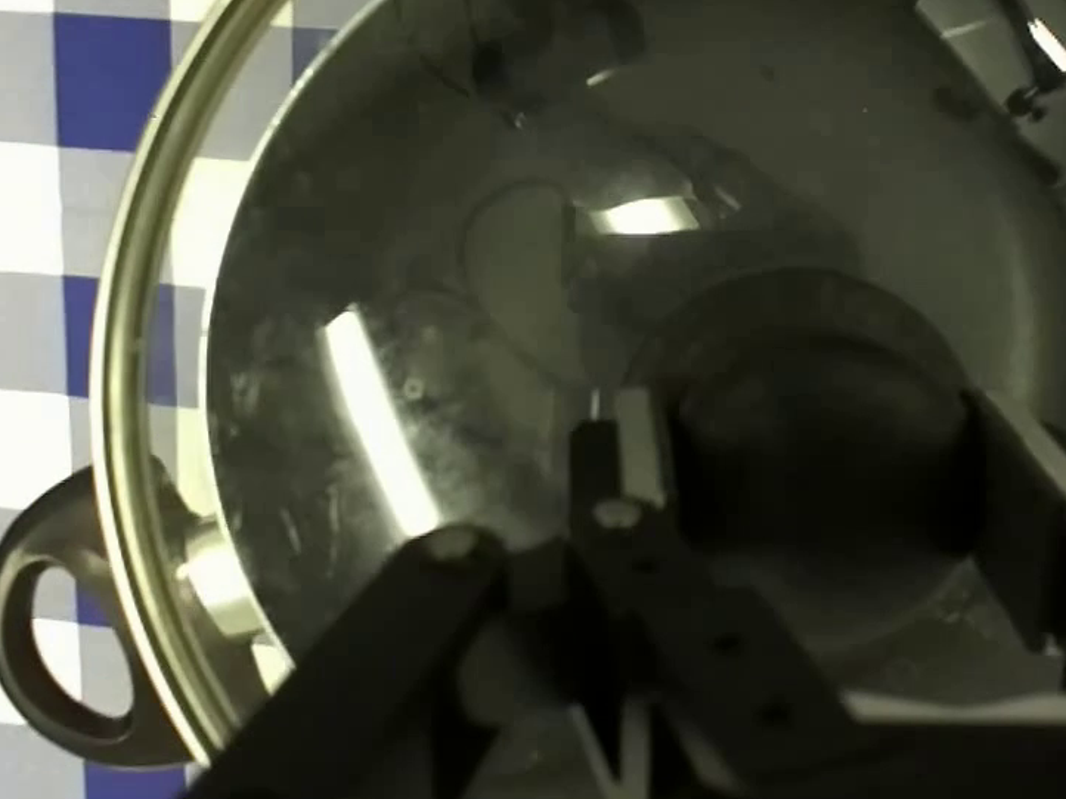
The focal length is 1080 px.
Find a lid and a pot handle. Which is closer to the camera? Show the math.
Lid: pixel (802, 124), depth ≈ 19.7 cm
Pot handle: pixel (53, 538), depth ≈ 27.5 cm
Compare the depths: 19.7 < 27.5
Closer: lid
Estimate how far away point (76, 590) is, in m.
0.400
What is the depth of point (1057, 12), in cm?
19.5
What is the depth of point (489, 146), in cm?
19.9
